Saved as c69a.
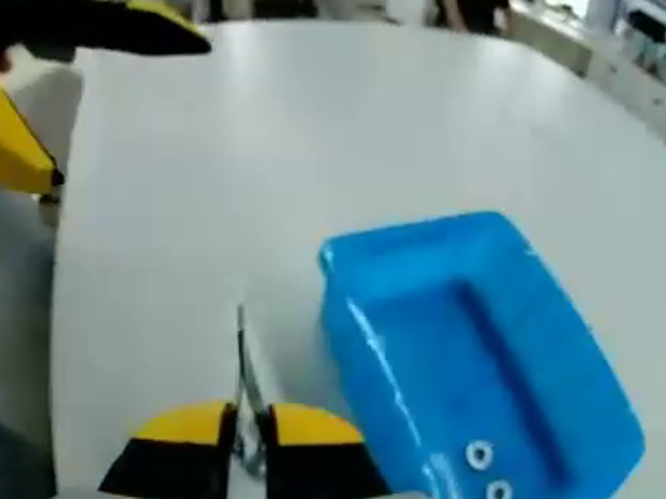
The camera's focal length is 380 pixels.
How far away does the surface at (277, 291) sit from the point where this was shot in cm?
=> 21.8 centimeters
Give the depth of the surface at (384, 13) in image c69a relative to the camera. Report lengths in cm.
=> 373.2 centimeters
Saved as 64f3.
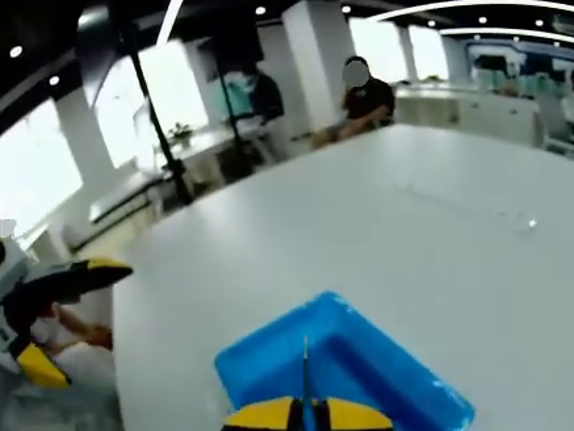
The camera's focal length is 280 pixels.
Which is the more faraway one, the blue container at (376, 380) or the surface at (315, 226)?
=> the surface at (315, 226)
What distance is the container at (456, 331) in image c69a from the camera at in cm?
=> 21.5 centimeters
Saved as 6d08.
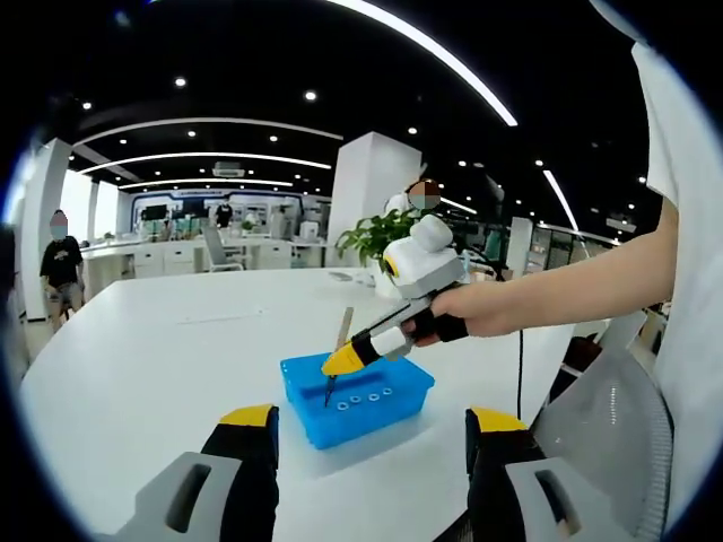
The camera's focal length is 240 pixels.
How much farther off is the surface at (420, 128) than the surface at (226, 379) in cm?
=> 229.5 centimeters
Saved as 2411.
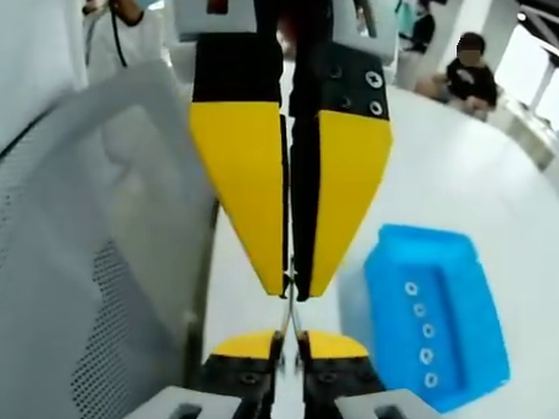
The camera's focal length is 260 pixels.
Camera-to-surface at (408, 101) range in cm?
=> 63.8 centimeters
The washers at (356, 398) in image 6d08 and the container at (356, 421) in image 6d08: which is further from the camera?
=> the washers
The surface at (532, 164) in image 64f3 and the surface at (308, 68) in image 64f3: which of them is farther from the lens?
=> the surface at (308, 68) in image 64f3
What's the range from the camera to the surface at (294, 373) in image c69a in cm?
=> 18.5 centimeters
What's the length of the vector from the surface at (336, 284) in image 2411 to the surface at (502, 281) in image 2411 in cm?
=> 26.5 centimeters
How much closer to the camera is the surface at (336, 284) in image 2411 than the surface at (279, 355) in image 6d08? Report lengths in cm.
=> 16.2 centimeters
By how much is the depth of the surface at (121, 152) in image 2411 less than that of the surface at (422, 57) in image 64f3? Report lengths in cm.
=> 448.3 centimeters
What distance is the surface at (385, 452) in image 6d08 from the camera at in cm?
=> 22.1 centimeters
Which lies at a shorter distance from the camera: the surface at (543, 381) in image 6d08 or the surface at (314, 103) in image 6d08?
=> the surface at (543, 381) in image 6d08
